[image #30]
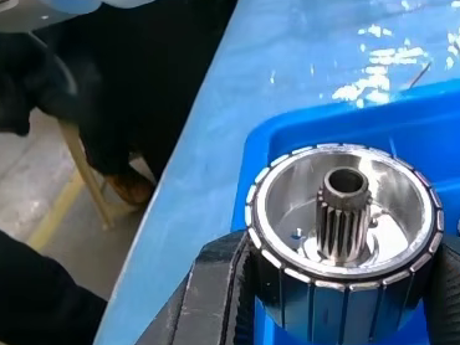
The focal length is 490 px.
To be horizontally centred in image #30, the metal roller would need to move left.
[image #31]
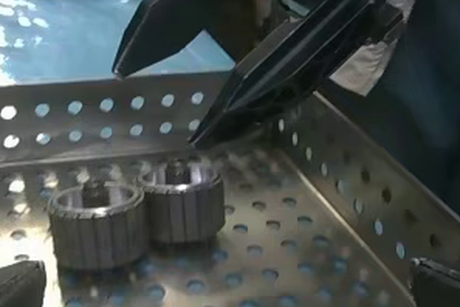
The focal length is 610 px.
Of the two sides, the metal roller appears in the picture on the left.
